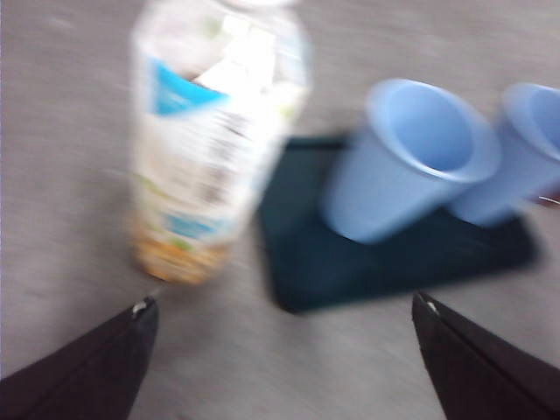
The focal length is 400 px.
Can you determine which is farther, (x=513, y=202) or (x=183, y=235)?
(x=513, y=202)

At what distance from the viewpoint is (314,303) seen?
28.7 centimetres

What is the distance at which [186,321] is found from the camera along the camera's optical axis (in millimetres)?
261

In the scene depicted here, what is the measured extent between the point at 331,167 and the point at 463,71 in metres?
0.288

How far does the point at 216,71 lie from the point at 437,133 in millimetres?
205

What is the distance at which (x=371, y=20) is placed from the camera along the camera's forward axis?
0.530 m

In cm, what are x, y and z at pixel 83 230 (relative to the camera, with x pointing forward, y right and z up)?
(27.4, -13.9, -1.4)

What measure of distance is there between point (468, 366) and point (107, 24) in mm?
429

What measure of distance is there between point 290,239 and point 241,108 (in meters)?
0.185

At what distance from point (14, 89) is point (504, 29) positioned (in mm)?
665

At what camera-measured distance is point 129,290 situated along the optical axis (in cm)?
26.1

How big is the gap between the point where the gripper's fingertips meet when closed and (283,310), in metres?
0.164

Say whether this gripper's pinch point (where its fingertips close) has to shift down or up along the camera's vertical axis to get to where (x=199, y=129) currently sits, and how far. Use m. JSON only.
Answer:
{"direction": "up", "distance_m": 0.060}

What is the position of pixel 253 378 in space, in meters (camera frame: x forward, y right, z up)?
(0.253, -0.021, -0.107)

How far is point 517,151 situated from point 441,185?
0.345ft

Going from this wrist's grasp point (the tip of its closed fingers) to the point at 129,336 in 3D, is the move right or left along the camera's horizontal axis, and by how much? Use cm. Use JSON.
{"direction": "left", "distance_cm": 4.2}

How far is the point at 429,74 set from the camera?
1.635 ft

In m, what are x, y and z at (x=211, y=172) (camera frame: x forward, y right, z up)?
(0.167, -0.032, 0.016)

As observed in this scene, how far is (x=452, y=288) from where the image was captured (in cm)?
33.1

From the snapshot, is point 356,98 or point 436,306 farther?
point 356,98

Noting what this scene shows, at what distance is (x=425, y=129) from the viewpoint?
11.58 inches

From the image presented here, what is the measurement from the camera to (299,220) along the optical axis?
0.323 meters

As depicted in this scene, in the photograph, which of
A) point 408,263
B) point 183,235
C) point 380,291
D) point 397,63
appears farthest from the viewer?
point 397,63

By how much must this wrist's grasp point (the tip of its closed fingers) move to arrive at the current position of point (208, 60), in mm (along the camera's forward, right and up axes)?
(14, -28, 81)

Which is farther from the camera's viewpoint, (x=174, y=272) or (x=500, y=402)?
(x=174, y=272)

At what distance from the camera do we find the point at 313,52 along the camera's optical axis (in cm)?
45.9

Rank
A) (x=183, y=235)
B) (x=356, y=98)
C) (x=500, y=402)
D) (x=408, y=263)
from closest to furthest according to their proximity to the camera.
(x=500, y=402) < (x=183, y=235) < (x=408, y=263) < (x=356, y=98)
